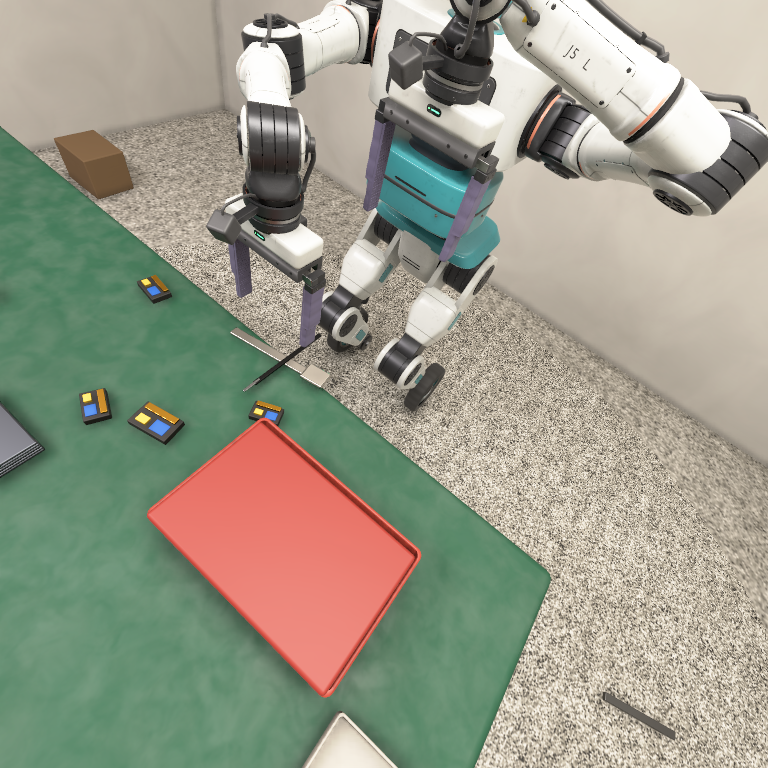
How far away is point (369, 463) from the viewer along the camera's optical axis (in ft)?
2.044

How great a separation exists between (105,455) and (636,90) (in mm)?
748

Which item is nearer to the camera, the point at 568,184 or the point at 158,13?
the point at 568,184

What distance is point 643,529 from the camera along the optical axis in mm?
1500

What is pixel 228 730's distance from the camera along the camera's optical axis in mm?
417

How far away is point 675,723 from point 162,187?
2.952 m

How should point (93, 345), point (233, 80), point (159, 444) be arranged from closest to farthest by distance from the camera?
point (159, 444) < point (93, 345) < point (233, 80)

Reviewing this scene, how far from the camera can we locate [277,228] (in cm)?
46.3

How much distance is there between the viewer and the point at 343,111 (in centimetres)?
207.5

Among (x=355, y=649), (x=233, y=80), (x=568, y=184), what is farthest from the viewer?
(x=233, y=80)

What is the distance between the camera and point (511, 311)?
6.754 ft

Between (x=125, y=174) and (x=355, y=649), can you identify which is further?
(x=125, y=174)

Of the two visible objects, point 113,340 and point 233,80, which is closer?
point 113,340

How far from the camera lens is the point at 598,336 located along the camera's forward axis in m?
1.956

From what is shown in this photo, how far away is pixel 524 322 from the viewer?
6.666 ft

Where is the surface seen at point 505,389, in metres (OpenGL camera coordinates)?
(0.543, -0.025, -1.743)

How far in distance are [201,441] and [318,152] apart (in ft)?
7.497

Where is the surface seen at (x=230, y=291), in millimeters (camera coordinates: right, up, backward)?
(-671, 404, -1707)

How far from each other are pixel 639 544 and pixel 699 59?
5.381 ft

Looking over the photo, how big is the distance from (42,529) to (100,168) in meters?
1.930

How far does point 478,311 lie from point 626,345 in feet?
2.382

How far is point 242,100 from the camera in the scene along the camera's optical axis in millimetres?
2448

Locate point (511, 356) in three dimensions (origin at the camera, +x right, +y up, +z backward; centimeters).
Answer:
(61.1, 13.2, -186.9)
